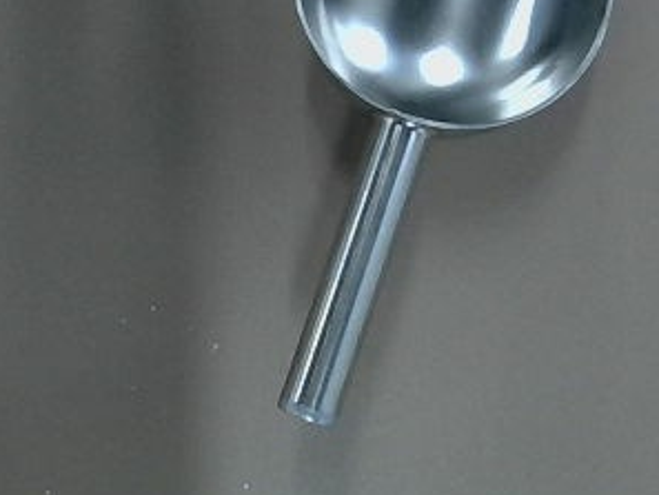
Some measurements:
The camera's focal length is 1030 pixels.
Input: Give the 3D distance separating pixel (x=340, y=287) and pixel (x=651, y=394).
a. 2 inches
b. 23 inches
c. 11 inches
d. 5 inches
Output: d
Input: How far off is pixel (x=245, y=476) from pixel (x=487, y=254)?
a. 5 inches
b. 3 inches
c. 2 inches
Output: a
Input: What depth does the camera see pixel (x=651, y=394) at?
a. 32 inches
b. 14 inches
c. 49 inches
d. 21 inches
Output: b
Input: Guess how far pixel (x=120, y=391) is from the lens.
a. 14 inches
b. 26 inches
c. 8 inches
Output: a
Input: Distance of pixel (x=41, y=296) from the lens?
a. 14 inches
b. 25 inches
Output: a
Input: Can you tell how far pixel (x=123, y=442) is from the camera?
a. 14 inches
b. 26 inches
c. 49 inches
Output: a
